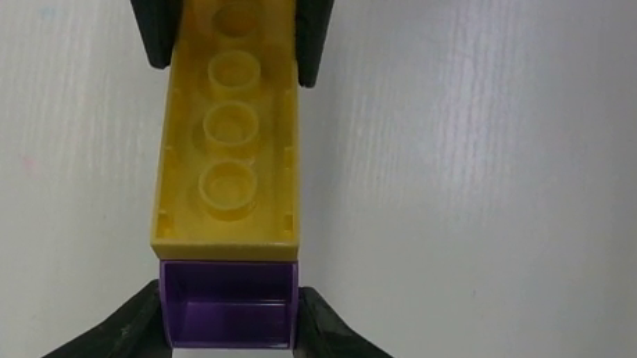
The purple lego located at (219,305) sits 139 mm from the camera.
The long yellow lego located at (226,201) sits 124 mm from the camera.
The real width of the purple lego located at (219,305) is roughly 33 mm.
